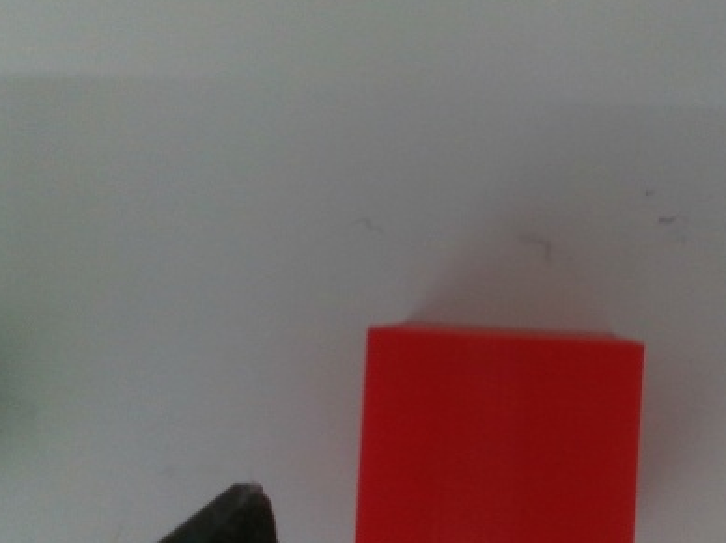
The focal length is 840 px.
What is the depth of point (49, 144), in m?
0.204
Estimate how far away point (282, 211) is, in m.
0.205
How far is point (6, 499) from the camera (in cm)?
20.8
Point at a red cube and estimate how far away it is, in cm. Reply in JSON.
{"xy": [499, 428], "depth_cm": 15.3}
